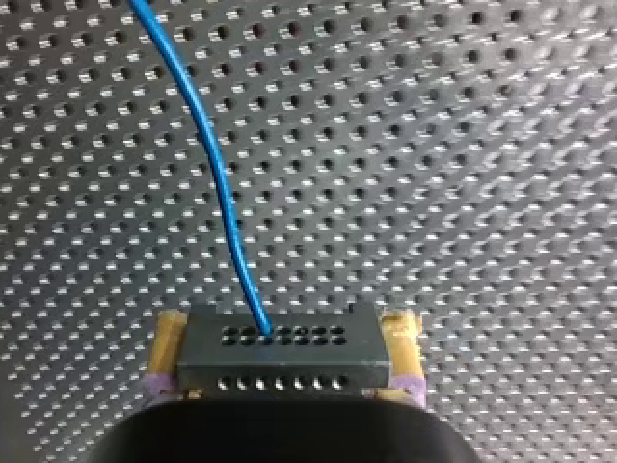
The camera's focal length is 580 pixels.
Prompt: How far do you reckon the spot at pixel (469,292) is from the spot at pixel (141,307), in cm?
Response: ~23.2 cm

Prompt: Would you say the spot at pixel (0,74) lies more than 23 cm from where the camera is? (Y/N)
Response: Y

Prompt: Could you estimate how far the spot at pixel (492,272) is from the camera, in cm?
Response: ~39.4 cm

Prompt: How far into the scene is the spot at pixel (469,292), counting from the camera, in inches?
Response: ~15.8 in

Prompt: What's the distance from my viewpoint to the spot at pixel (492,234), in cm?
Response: ~38.2 cm

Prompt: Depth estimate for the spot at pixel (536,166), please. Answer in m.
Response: ~0.359 m

